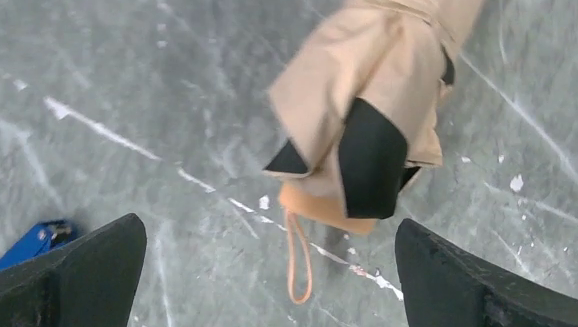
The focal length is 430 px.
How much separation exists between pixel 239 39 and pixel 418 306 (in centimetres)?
19.7

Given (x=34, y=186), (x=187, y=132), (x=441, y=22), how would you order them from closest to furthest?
(x=441, y=22) → (x=187, y=132) → (x=34, y=186)

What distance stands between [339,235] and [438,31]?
0.127 metres

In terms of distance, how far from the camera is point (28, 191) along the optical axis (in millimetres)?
313

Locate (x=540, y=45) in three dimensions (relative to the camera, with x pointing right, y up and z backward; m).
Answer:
(0.129, 0.061, -0.223)

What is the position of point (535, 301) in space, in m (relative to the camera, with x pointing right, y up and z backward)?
(0.045, -0.025, -0.078)

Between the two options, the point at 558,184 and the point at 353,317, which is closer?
the point at 558,184

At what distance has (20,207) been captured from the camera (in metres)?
0.315

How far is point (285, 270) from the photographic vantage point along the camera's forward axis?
0.869ft

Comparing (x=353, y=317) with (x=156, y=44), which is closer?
(x=353, y=317)

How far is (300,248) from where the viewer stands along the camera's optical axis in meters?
0.262

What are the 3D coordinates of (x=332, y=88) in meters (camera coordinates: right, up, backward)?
(0.018, 0.031, -0.184)

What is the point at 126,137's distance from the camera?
11.38 inches

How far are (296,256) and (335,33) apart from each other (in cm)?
13.5

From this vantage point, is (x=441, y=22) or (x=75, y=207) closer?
(x=441, y=22)

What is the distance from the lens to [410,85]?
17.5 centimetres

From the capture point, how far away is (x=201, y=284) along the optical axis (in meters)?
0.280

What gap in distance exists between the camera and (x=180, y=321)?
0.286 meters

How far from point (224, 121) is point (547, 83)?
181 mm

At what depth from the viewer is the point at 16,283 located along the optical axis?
8.4 cm

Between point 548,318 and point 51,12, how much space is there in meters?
0.337

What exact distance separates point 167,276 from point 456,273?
23.1 centimetres

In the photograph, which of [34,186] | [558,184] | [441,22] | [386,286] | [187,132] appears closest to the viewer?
[441,22]
